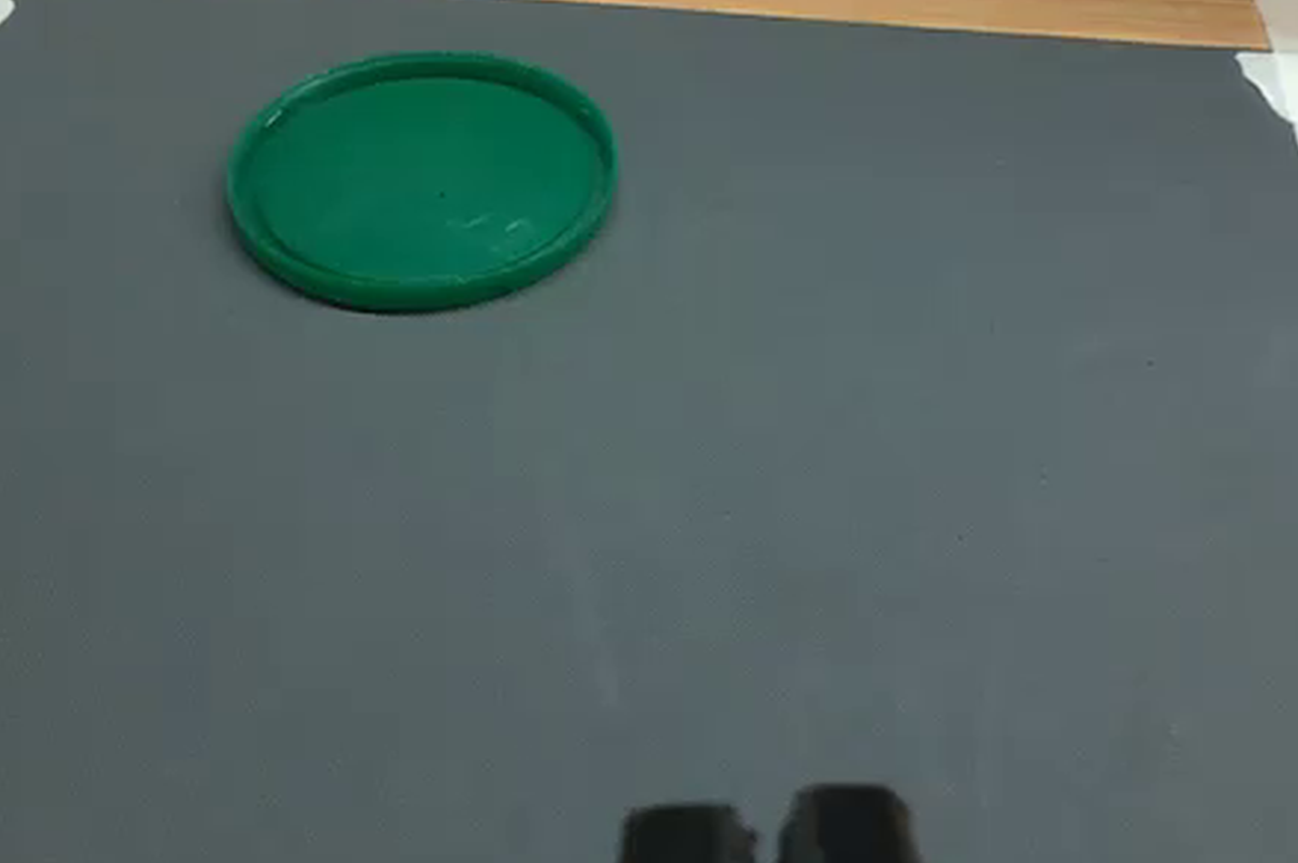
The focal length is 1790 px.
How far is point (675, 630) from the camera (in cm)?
32.0
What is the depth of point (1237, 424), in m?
0.364
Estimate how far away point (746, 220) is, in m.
0.411
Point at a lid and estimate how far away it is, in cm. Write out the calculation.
Pixel: (421, 178)
Endpoints: (226, 181), (616, 181)
Size in pixels = 616 - 226 = 390 px
Real size ≈ 8.7 cm
Depth = focal length · real size / size in pixels = 1790 · 8.7 / 390 = 39.9 cm
